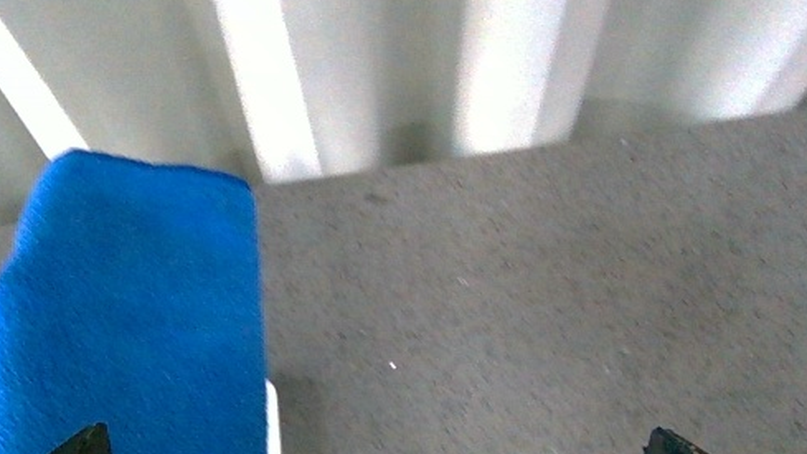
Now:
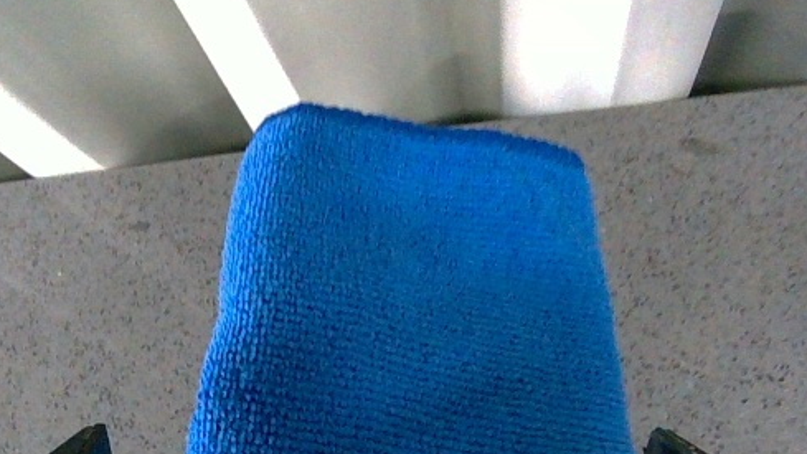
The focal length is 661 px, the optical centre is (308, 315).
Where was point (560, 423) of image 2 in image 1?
[211, 307]
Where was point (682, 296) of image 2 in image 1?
[362, 290]
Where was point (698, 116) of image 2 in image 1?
[376, 180]
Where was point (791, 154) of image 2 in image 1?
[428, 202]
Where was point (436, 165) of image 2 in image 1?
[154, 182]
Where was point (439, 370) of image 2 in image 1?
[140, 279]
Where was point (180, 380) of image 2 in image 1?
hidden
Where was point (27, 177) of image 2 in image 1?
out of view
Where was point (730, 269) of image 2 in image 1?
[391, 272]
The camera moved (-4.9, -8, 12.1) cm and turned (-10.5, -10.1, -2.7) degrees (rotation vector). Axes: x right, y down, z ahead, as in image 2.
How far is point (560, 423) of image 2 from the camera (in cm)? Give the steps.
In image 1: (211, 307)
Lens distortion: small
With the camera's turn undone = (211, 307) rotated by (10.5, 10.1, 2.7) degrees = (331, 183)
Shift in y = 183 - 423 = -240 px
Pixels from centre = 183 - 315 = -132 px
Depth = (focal length × move down - pixels from centre × move ahead) / shift = (661 × (-8) - (-132) × 12.1) / (-240) = (-5288 - (-1597.2)) / (-240) = -3690.8 / (-240) = 15.4 cm
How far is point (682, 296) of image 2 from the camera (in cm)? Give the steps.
In image 1: (362, 290)
Lens distortion: small
With the camera's turn undone = (362, 290) rotated by (10.5, 10.1, 2.7) degrees = (490, 169)
Shift in x = 490 - 682 = -192 px
Pixels from centre = 490 - 308 = 182 px
Depth = (focal length × move right - pixels from centre × move ahead) / shift = (661 × (-4.9) - 182 × 12.1) / (-192) = (-3238.9 - 2202.2) / (-192) = -5441.1 / (-192) = 28.3 cm
